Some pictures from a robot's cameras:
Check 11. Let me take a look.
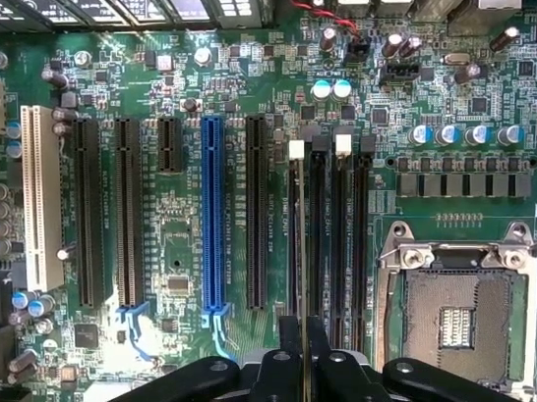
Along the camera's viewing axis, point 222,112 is nineteen centimetres out.
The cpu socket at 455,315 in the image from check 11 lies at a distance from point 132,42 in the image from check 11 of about twenty centimetres.
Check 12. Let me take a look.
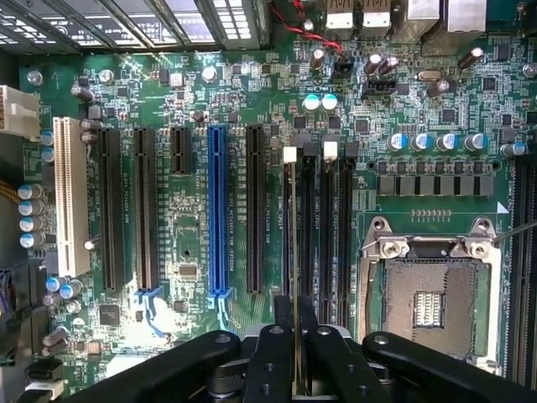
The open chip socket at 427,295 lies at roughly eighteen centimetres from the camera.
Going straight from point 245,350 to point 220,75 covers fourteen centimetres.
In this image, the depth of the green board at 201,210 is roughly nineteen centimetres.
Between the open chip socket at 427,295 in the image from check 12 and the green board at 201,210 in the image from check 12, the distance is thirteen centimetres.
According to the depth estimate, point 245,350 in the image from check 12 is ten centimetres from the camera.
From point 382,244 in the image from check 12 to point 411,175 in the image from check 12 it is four centimetres.
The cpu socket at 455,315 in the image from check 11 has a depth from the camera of eighteen centimetres.
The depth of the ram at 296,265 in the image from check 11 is nineteen centimetres.
